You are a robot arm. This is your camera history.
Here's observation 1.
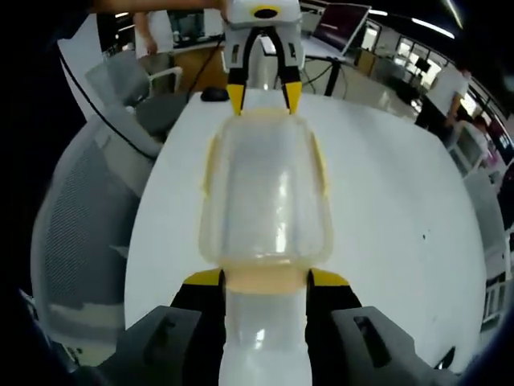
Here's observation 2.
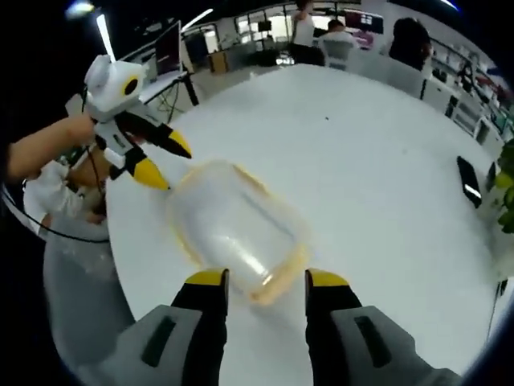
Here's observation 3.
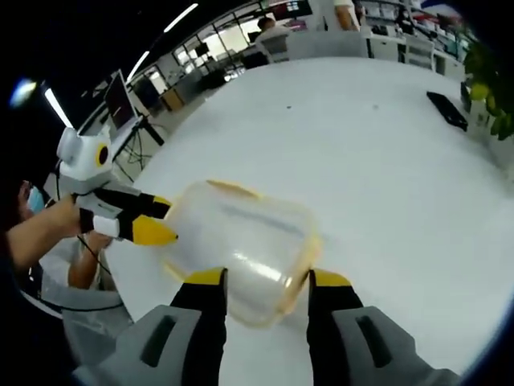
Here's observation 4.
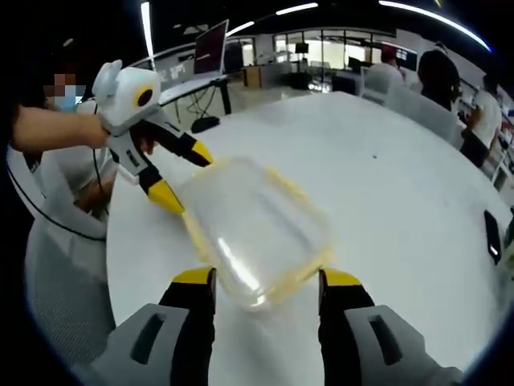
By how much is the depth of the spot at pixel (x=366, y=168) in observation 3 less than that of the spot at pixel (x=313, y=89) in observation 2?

28.6 cm

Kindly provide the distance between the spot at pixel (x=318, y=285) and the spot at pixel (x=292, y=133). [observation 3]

28.2 cm

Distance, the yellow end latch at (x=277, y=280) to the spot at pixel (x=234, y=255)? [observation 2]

6.8 cm

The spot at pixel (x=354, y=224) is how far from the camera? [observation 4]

21.3 cm

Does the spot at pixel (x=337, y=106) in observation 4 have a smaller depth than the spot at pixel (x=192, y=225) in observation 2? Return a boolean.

false

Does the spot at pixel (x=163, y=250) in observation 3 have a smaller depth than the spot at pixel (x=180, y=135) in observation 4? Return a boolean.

false

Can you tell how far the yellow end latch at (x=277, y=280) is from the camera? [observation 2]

18.7 cm

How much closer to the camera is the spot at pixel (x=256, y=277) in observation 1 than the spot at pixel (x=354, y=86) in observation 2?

39.1 cm

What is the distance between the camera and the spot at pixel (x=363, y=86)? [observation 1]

250.5 cm

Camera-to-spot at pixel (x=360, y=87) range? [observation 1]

240.8 cm

